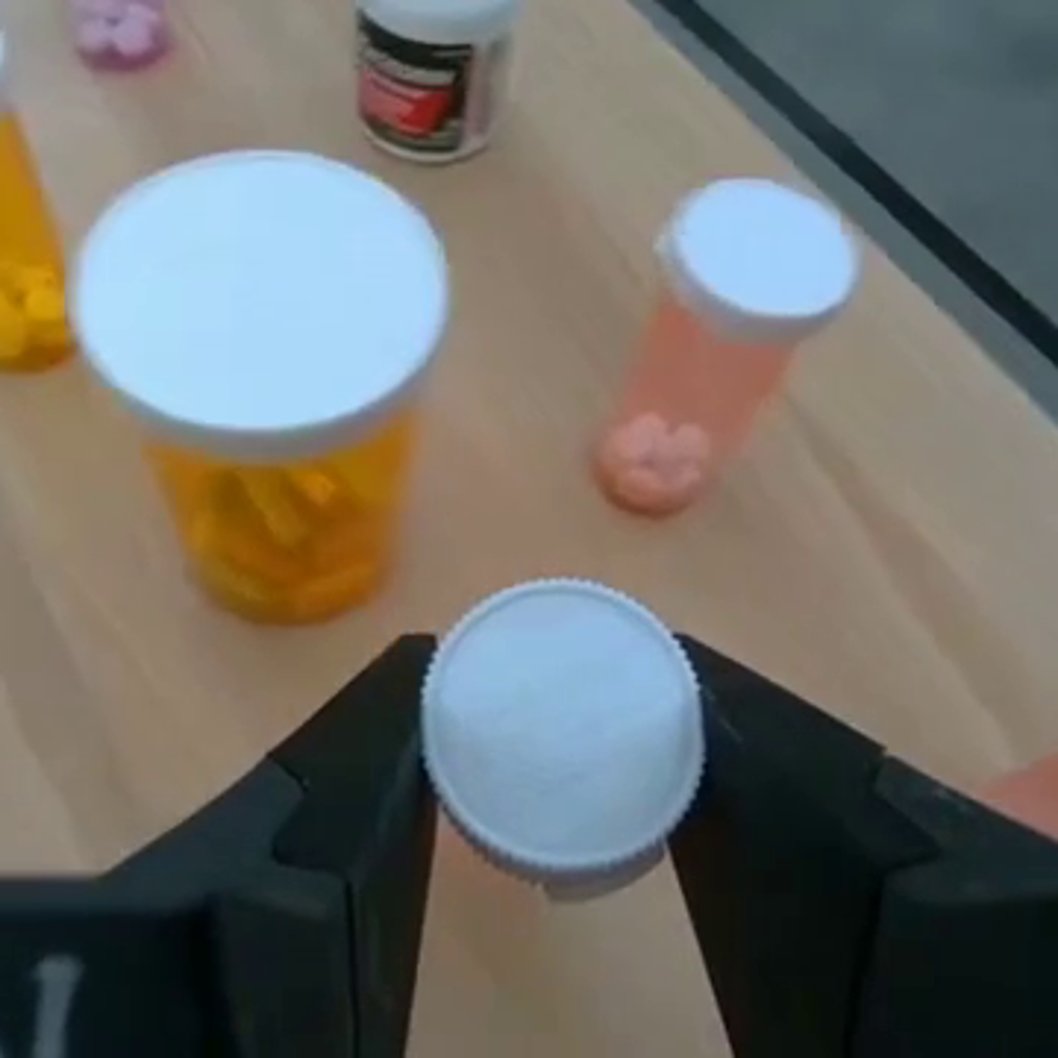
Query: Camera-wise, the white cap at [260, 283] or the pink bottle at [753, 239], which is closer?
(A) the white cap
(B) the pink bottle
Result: A
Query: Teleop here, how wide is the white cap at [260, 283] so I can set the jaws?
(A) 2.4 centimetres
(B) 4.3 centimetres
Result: B
